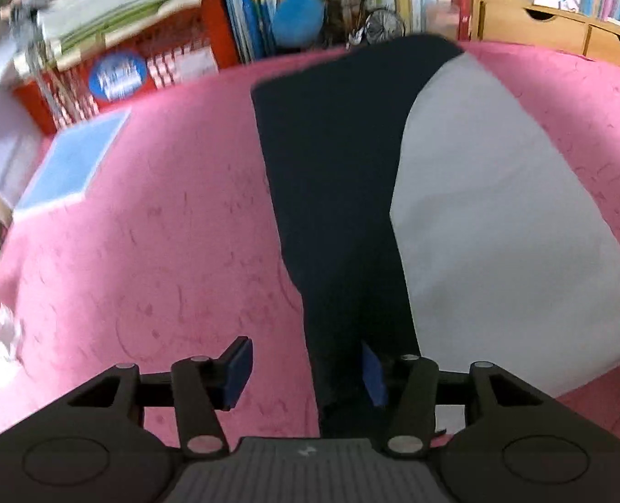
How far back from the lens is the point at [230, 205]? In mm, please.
~280 mm

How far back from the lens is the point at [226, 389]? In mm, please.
~98 mm

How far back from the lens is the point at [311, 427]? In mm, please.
~177 mm

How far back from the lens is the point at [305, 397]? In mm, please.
~187 mm

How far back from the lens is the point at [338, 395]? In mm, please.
~141 mm

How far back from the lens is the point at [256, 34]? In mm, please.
~393 mm

